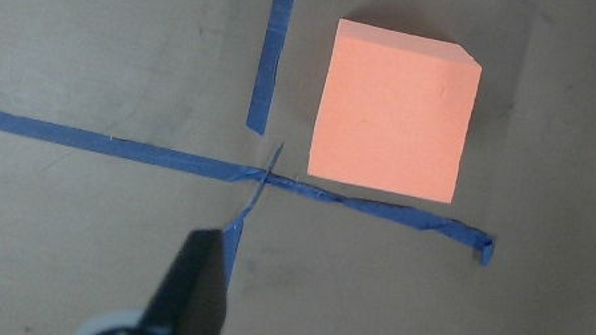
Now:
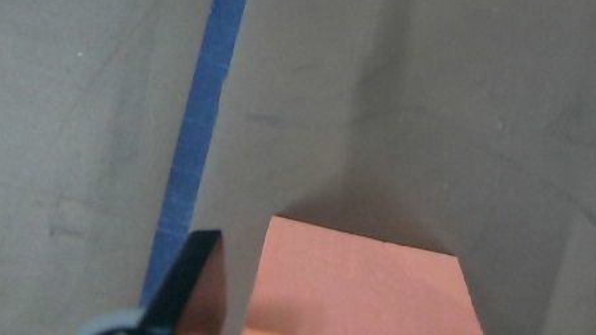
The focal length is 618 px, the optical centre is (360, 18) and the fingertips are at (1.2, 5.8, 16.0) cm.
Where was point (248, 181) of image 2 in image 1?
out of view
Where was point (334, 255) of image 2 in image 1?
[380, 43]
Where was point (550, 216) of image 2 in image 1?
[518, 16]
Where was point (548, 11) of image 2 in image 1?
out of view
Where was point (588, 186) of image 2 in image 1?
out of view
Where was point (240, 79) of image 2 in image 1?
out of view
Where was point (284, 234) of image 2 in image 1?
[347, 30]
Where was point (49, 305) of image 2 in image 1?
[198, 79]
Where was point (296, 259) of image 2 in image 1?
[356, 46]
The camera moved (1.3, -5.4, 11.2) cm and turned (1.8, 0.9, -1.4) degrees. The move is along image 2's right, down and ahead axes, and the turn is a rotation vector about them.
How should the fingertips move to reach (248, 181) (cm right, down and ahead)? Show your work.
Same point in image 1: out of view, so can't triangulate
Estimated depth ≈ 19.6 cm
Right of the camera = (x - centre x) · depth / focal length = (248 - 360) · 19.6 / 618 = -3.6 cm
Down from the camera = (y - centre y) · depth / focal length = (181 - 18) · 19.6 / 618 = 5.2 cm
Offset = (right, down, depth) - fingertips = (-3.6, 5.2, 19.6) - (1.2, 5.8, 16.0) = (-4.8, -0.6, 3.6) cm
Would the fingertips close on that exact spot? no
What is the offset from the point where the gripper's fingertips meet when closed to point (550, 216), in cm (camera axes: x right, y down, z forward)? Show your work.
Same point in image 1: (518, 16)
Lens distortion: small
Corrected for the turn = (518, 16) rotated by (-1.8, -0.9, 1.4) degrees = (508, 39)
Parallax in y = 39 - 216 = -177 px
Pixels from centre = 39 - 18 = 21 px
Depth = (focal length · move down - pixels from centre · move ahead) / parallax = (618 · (-5.4) - 21 · 11.2) / (-177) = (-3337.2 - 235.2) / (-177) = -3572.4 / (-177) = 20.2 cm
Right of the camera = (x - centre x) · depth / focal length = (550 - 360) · 20.2 / 618 = 6.2 cm
Down from the camera = (y - centre y) · depth / focal length = (216 - 18) · 20.2 / 618 = 6.5 cm
Offset = (right, down, depth) - fingertips = (6.2, 6.5, 20.2) - (1.2, 5.8, 16.0) = (5.0, 0.7, 4.2) cm
Would the fingertips close on that exact spot? no
